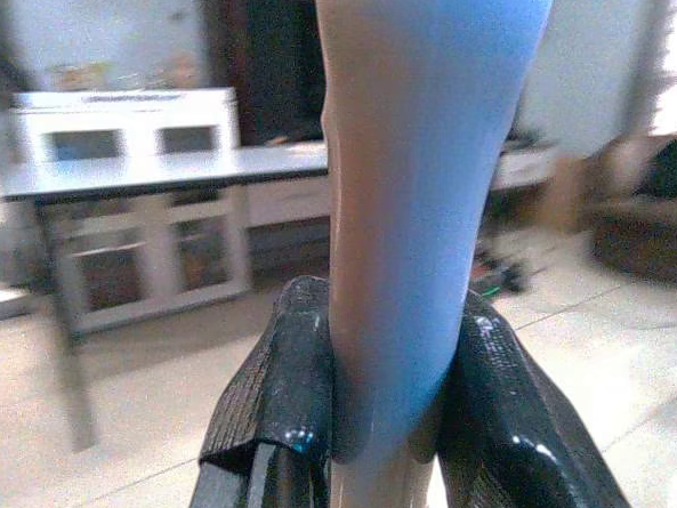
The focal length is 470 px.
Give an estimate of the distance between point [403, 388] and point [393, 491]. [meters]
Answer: 0.027 m
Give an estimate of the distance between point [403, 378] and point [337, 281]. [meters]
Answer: 0.017 m
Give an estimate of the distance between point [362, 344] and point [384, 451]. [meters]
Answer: 0.022 m
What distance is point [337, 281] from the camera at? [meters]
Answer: 0.067 m
